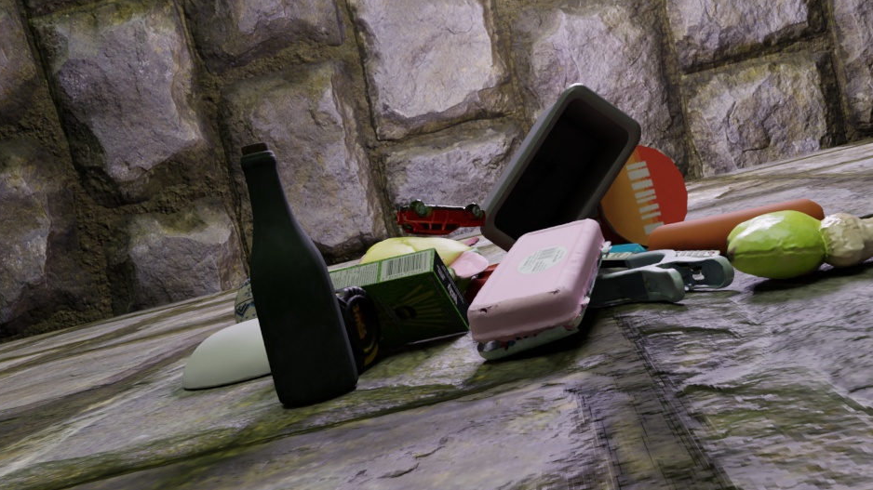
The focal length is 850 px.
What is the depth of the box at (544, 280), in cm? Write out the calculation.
Endpoints: (467, 310), (599, 268)
Physical span ≈ 10.2 cm
Span in pixels = √((599 − 467)² + (310 − 268)²) = 139 px
Distance = focal length × physical span ÷ span in pixels = 850 × 10.2 ÷ 139 = 62.4 cm
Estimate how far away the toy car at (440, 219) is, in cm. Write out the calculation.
Endpoints: (396, 215), (484, 222)
Physical span ≈ 9.1 cm
Span in pixels = √((484 − 396)² + (222 − 215)²) = 88 px
Distance = focal length × physical span ÷ span in pixels = 850 × 9.1 ÷ 88 = 87.9 cm
